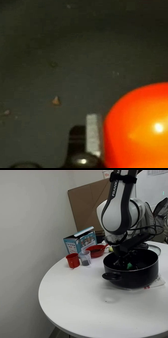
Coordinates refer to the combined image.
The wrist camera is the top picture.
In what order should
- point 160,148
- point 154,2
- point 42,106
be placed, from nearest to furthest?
point 160,148 < point 154,2 < point 42,106

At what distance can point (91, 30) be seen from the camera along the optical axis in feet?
0.620

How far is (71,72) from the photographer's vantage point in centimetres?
19.6

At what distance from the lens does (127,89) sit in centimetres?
19.4

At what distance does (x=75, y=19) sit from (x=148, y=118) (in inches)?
2.57

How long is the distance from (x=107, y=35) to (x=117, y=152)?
0.209 ft

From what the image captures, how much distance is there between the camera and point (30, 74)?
19.6cm

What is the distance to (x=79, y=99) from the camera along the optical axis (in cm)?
19.8

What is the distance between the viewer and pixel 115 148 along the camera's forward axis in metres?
0.156

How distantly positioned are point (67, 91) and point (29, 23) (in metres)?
0.041

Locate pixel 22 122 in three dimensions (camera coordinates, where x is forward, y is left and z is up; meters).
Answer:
(0.201, 0.033, -0.021)

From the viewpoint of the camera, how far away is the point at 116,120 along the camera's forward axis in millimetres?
159

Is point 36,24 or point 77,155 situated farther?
point 36,24

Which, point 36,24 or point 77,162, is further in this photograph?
point 36,24

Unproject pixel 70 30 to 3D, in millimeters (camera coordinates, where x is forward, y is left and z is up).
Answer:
(189, 7, 27)

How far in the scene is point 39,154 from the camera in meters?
0.202

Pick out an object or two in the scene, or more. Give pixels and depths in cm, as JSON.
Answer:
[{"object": "red ball", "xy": [165, 145], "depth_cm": 14.8}]
